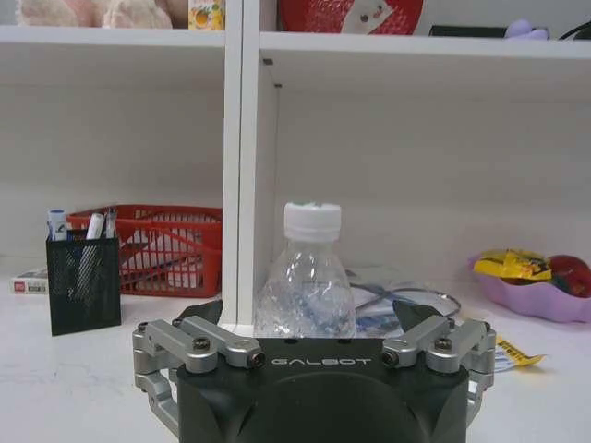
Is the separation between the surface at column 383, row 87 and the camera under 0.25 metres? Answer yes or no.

No

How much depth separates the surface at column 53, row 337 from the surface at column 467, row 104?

0.22 metres

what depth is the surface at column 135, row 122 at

0.65 metres

